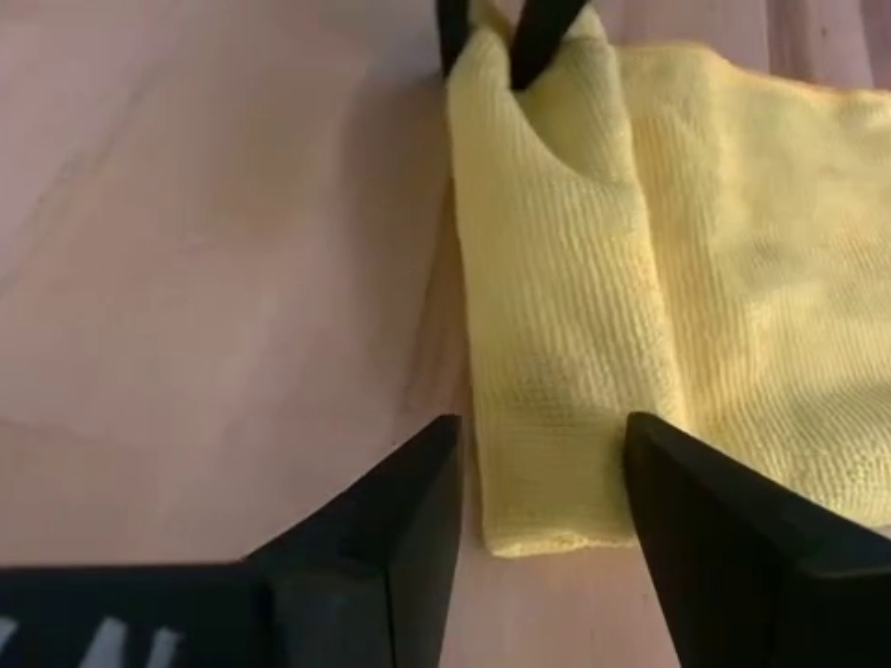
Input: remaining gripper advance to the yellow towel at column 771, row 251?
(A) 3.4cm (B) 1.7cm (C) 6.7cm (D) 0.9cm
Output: C
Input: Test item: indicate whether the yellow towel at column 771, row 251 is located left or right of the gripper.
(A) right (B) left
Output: A
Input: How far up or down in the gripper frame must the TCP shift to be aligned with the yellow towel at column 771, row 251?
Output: 1.9cm up
